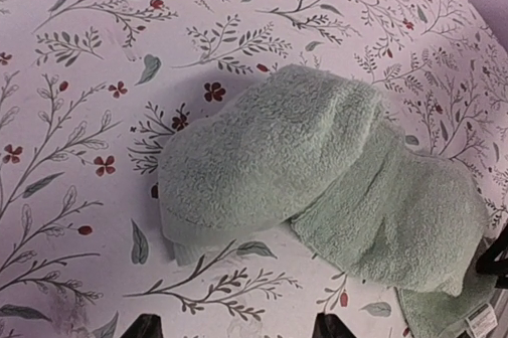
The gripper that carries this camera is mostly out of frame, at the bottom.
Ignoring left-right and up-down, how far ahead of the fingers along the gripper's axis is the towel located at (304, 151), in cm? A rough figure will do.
7
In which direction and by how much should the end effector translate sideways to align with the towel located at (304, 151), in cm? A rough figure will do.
right 3
